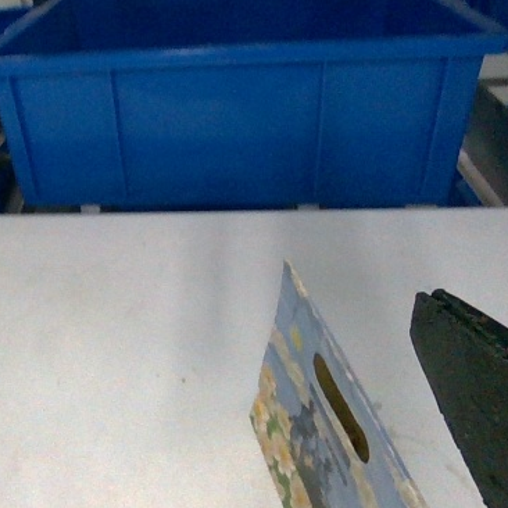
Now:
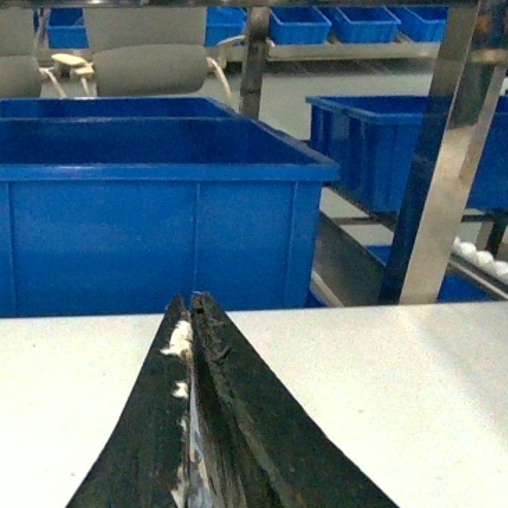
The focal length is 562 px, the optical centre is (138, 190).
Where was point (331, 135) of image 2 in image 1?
out of view
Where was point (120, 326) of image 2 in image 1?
[231, 224]
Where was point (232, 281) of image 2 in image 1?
[361, 170]
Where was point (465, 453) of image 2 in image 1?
out of view
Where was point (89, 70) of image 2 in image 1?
out of view
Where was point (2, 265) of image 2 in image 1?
[110, 156]
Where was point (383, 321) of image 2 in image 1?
out of view
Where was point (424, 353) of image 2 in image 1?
out of view
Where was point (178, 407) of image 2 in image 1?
on the gripper
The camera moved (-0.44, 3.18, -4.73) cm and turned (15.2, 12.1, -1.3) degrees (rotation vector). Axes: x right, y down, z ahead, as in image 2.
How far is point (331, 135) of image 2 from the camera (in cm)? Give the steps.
In image 1: out of view, so can't triangulate
Depth ≈ 110.8 cm
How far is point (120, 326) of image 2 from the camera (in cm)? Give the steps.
In image 1: (231, 224)
Lens distortion: small
With the camera's turn undone = (231, 224) rotated by (-15.2, -12.1, 1.3) degrees = (110, 380)
Parallax in y = 380 − 326 = 54 px
Pixels from centre = 380 − 190 = 190 px
Depth = (focal length × move down − pixels from centre × move ahead) / parallax = (562 × 3.18 − 190 × (-4.73)) / 54 = (1787.16 − (-898.7)) / 54 = 2685.86 / 54 = 49.7 cm
